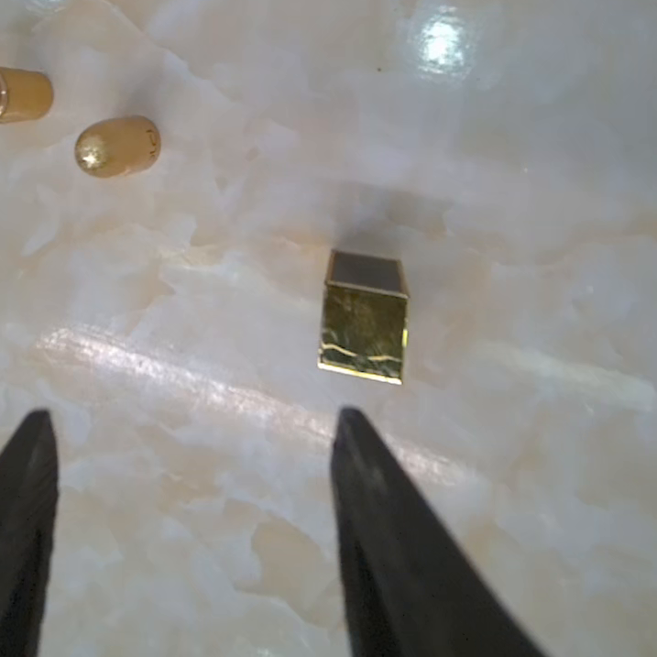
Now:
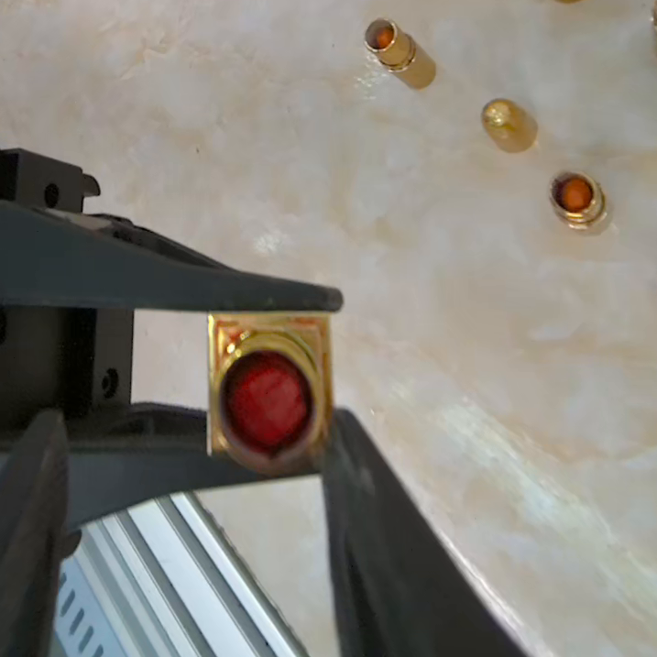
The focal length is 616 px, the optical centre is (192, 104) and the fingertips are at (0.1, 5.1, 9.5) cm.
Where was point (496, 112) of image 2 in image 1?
out of view
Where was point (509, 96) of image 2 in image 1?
out of view
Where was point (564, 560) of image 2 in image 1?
[115, 462]
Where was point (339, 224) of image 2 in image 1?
out of view
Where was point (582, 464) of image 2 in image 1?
[99, 358]
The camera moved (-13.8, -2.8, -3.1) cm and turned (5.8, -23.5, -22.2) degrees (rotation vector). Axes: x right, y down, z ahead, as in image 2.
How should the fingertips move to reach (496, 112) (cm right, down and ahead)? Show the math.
Same point in image 1: out of view, so can't triangulate
Depth by eye ≈ 26.9 cm
Right of the camera = (x - centre x) × depth / focal length = (496 - 192) × 26.9 / 616 = 13.3 cm
Down from the camera = (y - centre y) × depth / focal length = (112 - 104) × 26.9 / 616 = 0.3 cm
From the fingertips = (right, down, depth) - fingertips = (13.3, 0.3, 26.9) - (0.1, 5.1, 9.5) = (13.2, -4.8, 17.4) cm
Between the fingers? no
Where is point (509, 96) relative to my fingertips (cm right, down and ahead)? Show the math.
Same point in image 1: out of view, so can't triangulate
Depth by eye ≈ 30.2 cm
Right of the camera = (x - centre x) × depth / focal length = (509 - 192) × 30.2 / 616 = 15.5 cm
Down from the camera = (y - centre y) × depth / focal length = (96 - 104) × 30.2 / 616 = -0.4 cm
From the fingertips = (right, down, depth) - fingertips = (15.5, -0.4, 30.2) - (0.1, 5.1, 9.5) = (15.4, -5.5, 20.7) cm
Between the fingers? no
